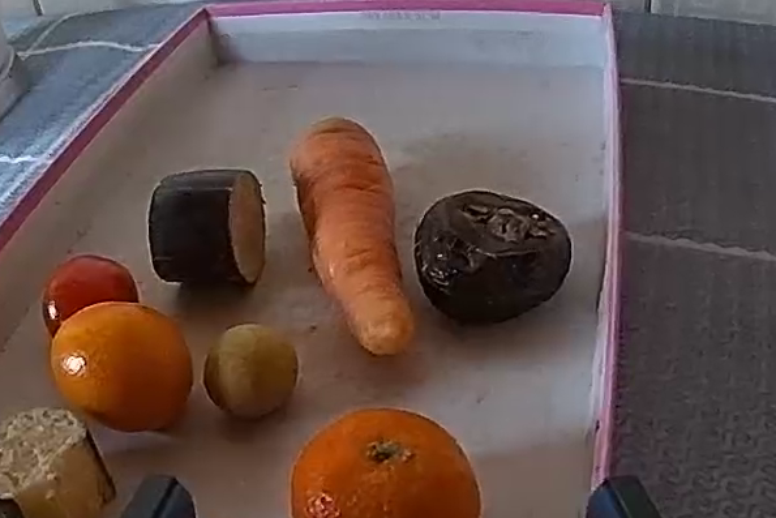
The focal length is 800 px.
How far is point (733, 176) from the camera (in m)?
0.264
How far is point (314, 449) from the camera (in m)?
0.160
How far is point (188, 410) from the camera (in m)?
0.210
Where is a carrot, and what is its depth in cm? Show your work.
Location: (337, 167)
Edge pixels: (311, 247), (394, 228)
Size in pixels = sqrt((394 - 311)^2 + (247 - 228)^2) = 85 px
Actual size: about 2.5 cm
Distance = focal length * actual size / size in pixels = 800 * 2.5 / 85 = 23.5 cm
